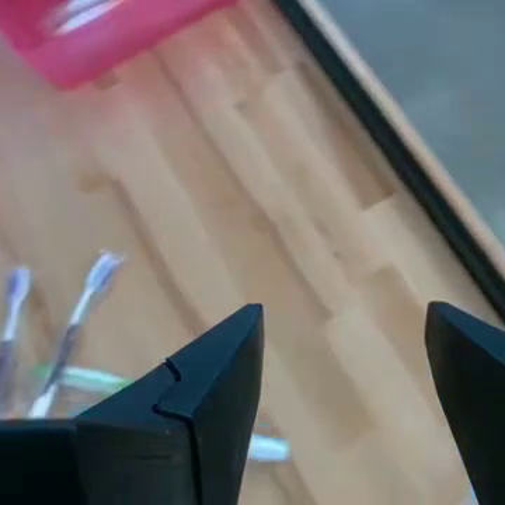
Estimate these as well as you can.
(1) Was the camera aimed too far right to have the pink bin near (x=72, y=56) centred?
Solution: Yes
(2) In a horizontally flipped, selfie-style version of this photo, is the toothbrush near (x=100, y=274) on the right or left?
Solution: Right
(3) Suppose the image is cut in two down the middle and only the left piece is saved. Is the part of the pink bin near (x=72, y=56) in the saved piece?
Solution: Yes
